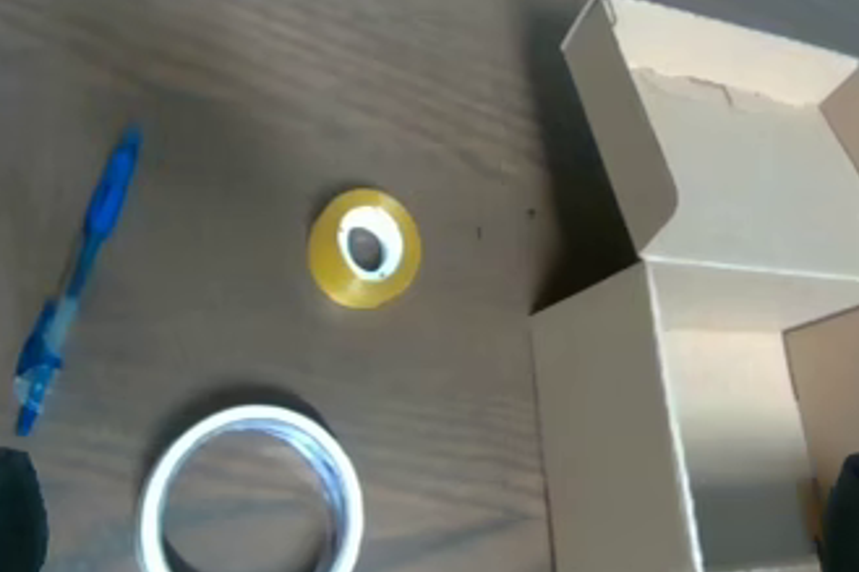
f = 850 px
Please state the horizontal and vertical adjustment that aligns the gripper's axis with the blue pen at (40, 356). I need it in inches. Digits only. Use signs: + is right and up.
(-6.2, -5.4)
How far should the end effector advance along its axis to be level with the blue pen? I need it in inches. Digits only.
8.2
